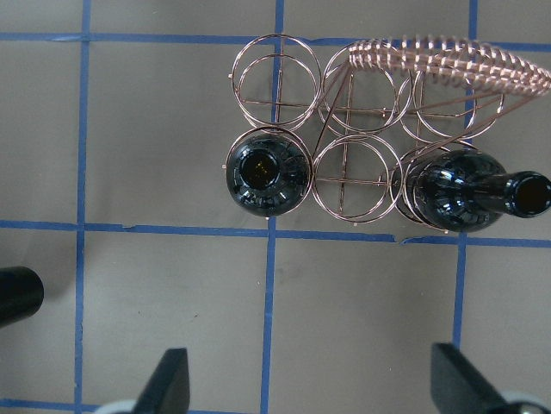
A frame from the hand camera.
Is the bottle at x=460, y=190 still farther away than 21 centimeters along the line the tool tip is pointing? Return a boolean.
False
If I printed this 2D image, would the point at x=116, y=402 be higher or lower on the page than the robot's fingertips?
Lower
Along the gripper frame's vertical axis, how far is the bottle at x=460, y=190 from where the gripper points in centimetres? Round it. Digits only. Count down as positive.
-6
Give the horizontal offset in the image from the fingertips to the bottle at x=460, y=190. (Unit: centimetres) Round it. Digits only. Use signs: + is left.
-13
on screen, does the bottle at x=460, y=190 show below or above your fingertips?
Above
